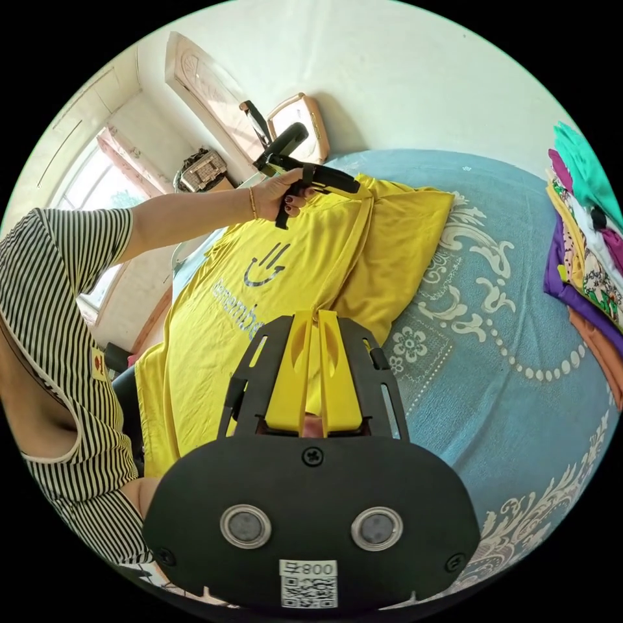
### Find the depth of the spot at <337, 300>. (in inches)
Approx. 9 in.

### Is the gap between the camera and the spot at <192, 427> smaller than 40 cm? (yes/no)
Yes.

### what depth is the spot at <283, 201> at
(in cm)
Approx. 28 cm.

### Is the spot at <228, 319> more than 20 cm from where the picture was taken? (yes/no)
Yes.

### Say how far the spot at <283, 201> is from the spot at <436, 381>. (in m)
Approx. 0.34 m.

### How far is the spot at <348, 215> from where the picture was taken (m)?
Approx. 0.34 m.

